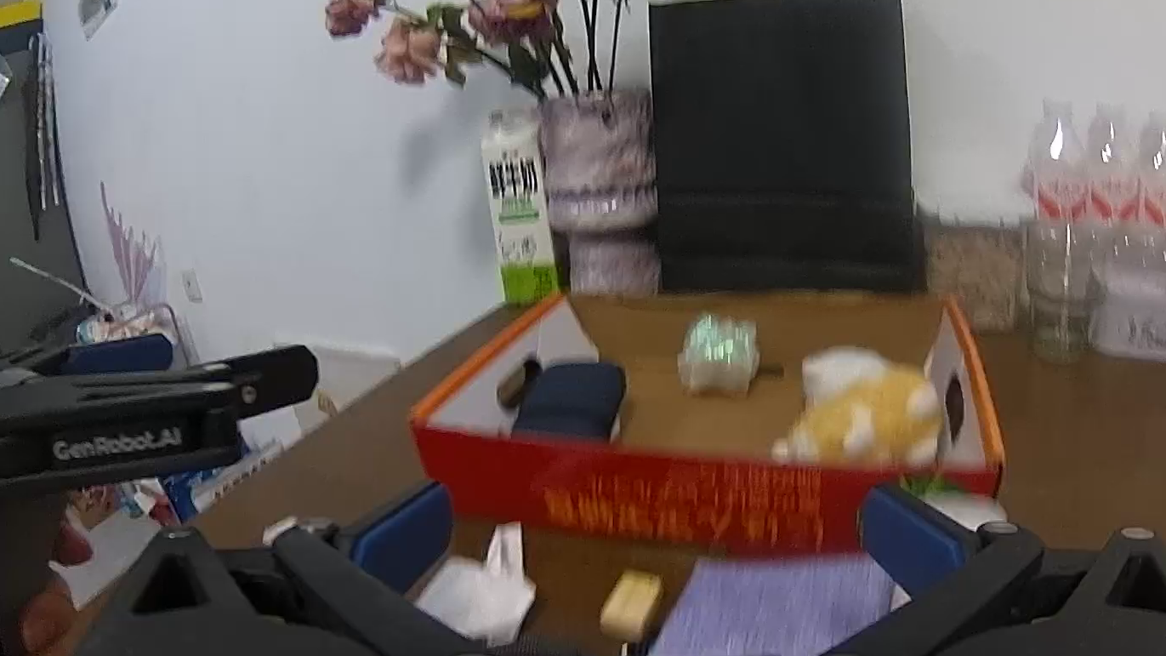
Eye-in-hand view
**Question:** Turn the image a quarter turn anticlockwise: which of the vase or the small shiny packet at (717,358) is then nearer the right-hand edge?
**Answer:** the small shiny packet

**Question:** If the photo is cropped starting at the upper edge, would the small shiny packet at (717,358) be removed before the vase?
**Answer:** no

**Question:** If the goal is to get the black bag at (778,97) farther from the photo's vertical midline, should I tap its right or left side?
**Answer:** left

